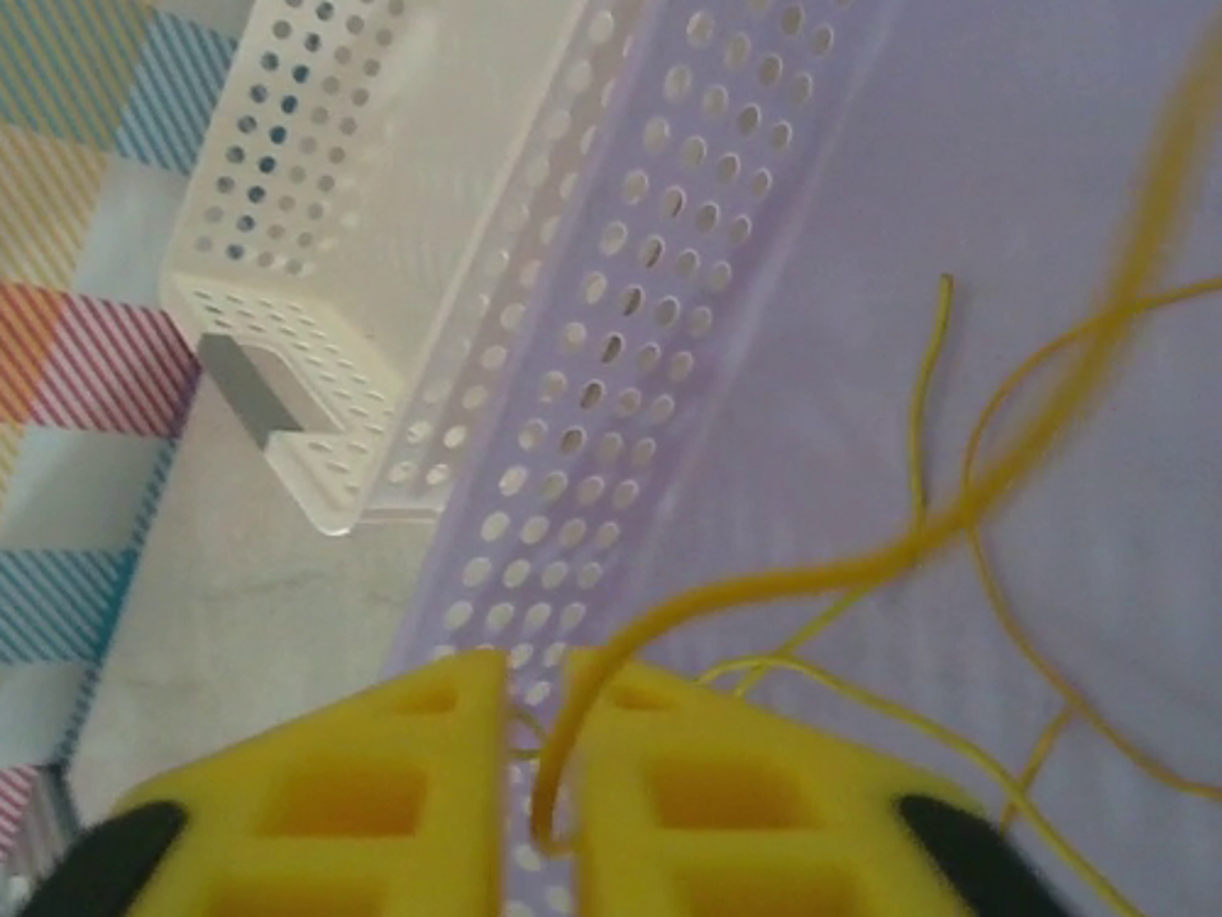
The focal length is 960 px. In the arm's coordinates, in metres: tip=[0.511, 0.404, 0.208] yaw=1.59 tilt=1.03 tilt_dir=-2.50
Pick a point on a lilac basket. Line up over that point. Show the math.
Lilac basket: pixel (727, 309)
Going straight down, the gripper lands at: (1097, 659)
Offset right in the picture ≈ -0.083 m
Offset up in the picture ≈ 0.104 m
Picture right, in the arm's axes = (cos(yaw), sin(yaw)) = (cos(1.59), sin(1.59)) = (-0.019, 1.000)
Picture up, in the arm's axes = (-sin(yaw), cos(yaw)) = (-1.000, -0.019)
Move = offset right · picture right + offset up · picture up = -0.083 · (-0.019, 1.000) + 0.104 · (-1.000, -0.019) = (-0.102, -0.085) m
Target = tip + move = (0.511, 0.404) + (-0.102, -0.085) = (0.409, 0.319) m
Length of the move = √((-0.102)² + (-0.085)²) = 0.133 m
Lined up already (within 0.02 m)? 0.133 ≥ 0.02, so no
